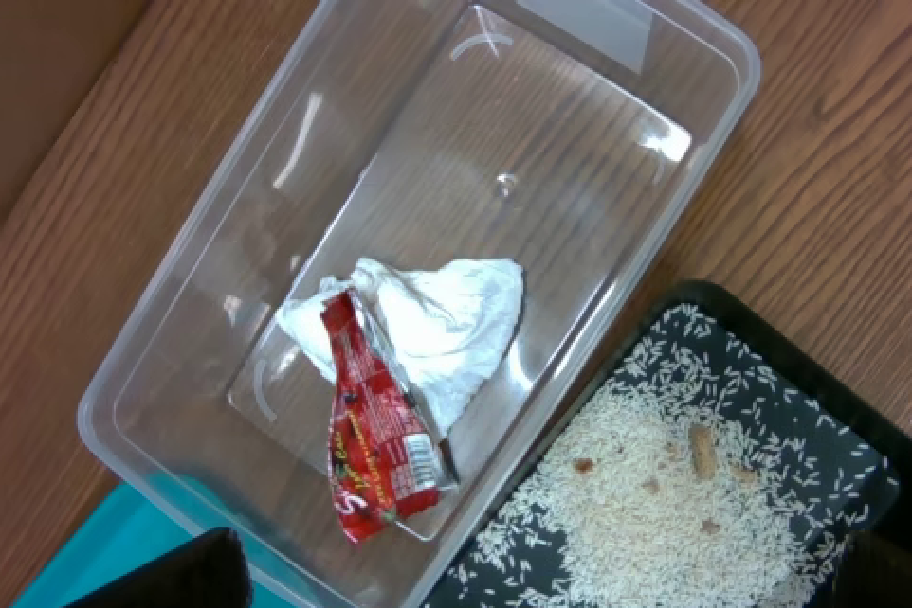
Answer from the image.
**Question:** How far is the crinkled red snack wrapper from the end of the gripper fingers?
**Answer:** Around 26.4 centimeters

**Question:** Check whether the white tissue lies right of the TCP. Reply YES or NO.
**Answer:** NO

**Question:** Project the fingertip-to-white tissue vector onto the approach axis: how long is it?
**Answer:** Around 25.1 centimeters

